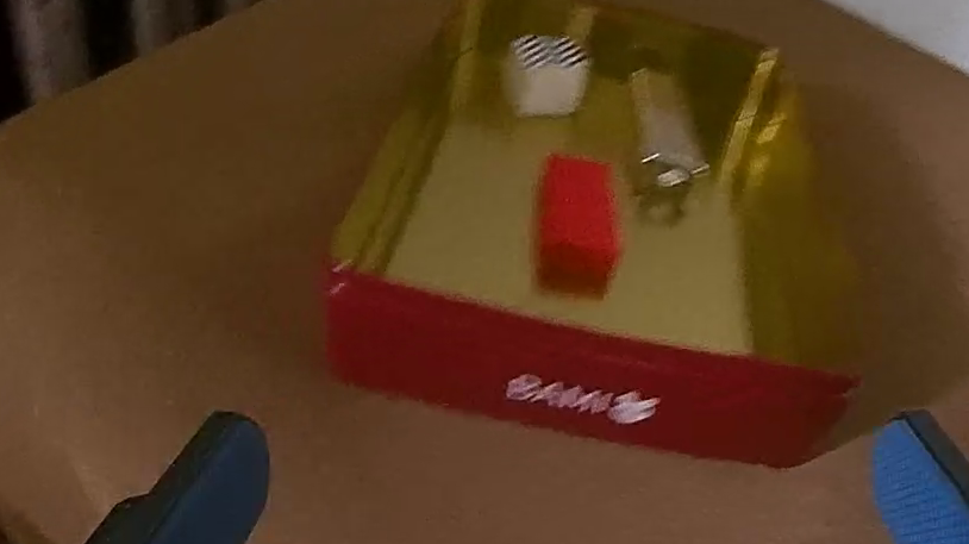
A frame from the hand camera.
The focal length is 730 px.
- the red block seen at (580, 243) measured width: 3 centimetres
